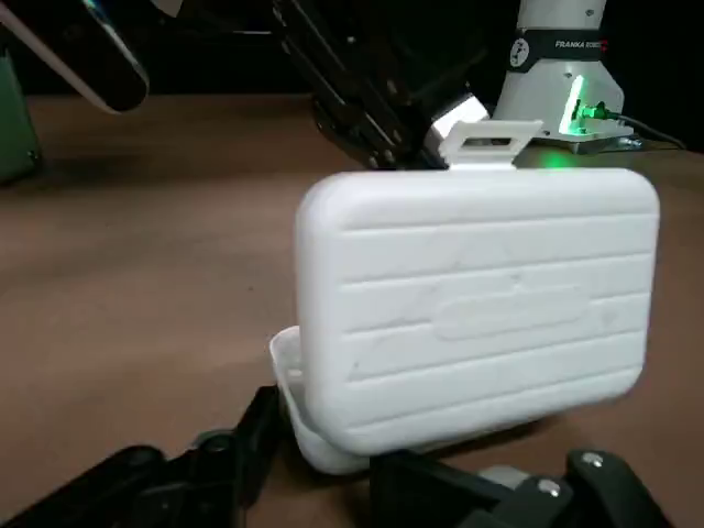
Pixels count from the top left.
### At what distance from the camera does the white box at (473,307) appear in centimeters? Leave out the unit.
10.3

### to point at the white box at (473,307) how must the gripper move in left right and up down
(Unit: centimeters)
right by 3.8 / up by 4.8

